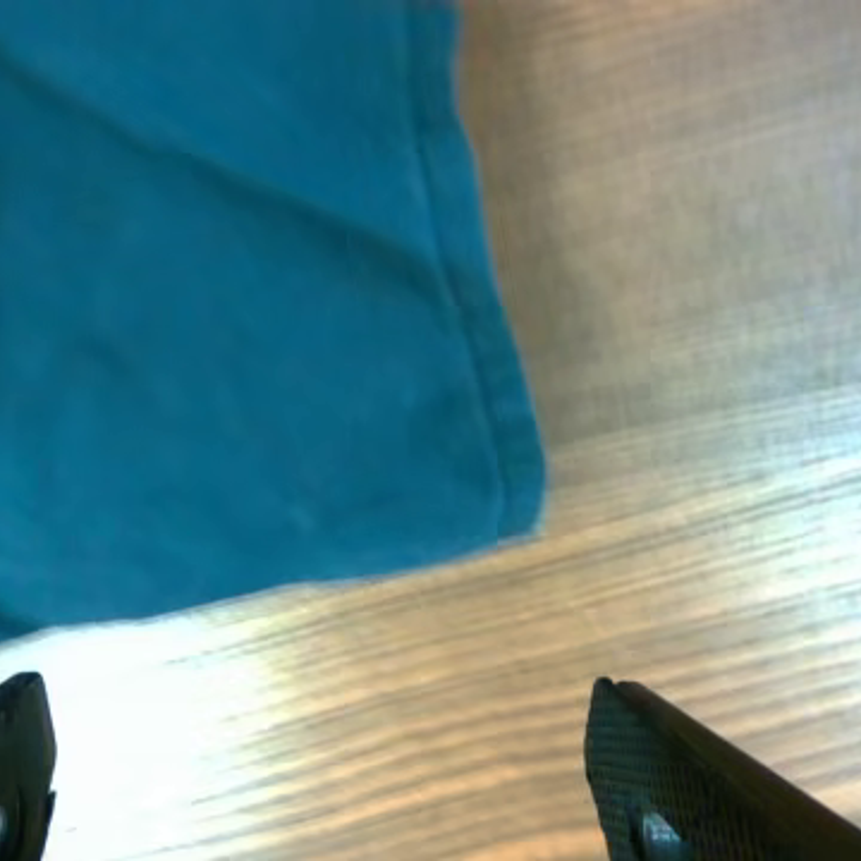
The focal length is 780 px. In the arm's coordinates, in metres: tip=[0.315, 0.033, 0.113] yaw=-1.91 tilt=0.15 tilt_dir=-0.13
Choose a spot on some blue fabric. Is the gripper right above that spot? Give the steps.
Blue fabric: at (49, 350)
Spot straight below the gripper: (350, 466)
Offset right in the image ≈ -0.074 m
Offset up in the image ≈ 0.025 m
Image right, in the arm's axes = (cos(yaw), sin(yaw)) = (cos(-1.91), sin(-1.91)) = (-0.333, -0.943)
Image up, in the arm's axes = (-sin(yaw), cos(yaw)) = (0.943, -0.333)
Move = offset right * image right + offset up * image up = -0.074 * (-0.333, -0.943) + 0.025 * (0.943, -0.333) = (0.048, 0.061) m
New position = tip + move = (0.315, 0.033) + (0.048, 0.061) = (0.363, 0.094) m
Distance to move = sqrt(0.048^2 + 0.061^2) = 0.078 m
Lined up (within 0.02 m)? 0.078 >= 0.02, so no
